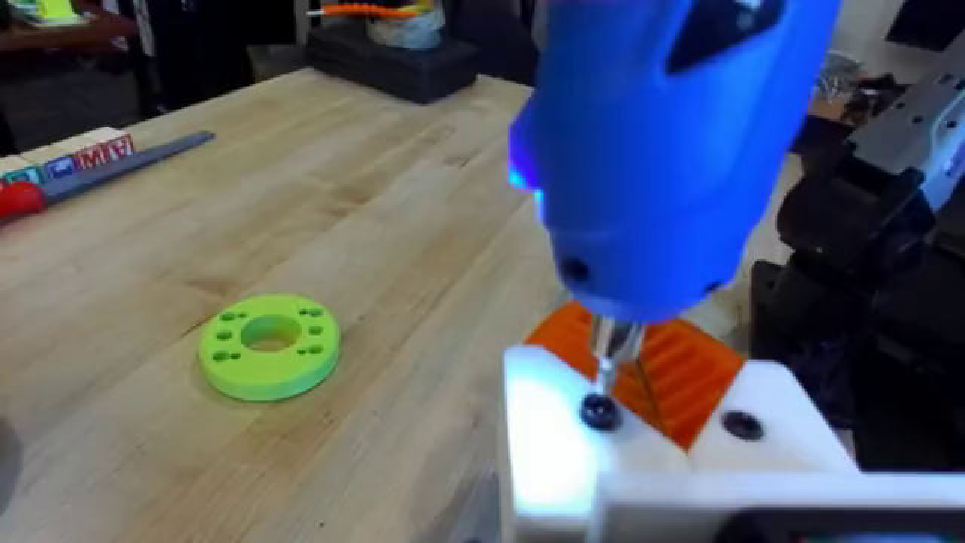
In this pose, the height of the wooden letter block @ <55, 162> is 0.03 m.
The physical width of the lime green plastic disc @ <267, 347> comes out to 0.09 m.
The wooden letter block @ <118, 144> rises 0.03 m from the table.
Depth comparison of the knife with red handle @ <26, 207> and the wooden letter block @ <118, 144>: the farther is the wooden letter block.
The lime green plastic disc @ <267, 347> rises 0.02 m from the table.
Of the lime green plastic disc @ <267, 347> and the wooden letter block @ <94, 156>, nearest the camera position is the lime green plastic disc.
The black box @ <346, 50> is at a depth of 0.83 m.
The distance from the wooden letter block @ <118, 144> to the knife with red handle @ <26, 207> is 0.11 m.
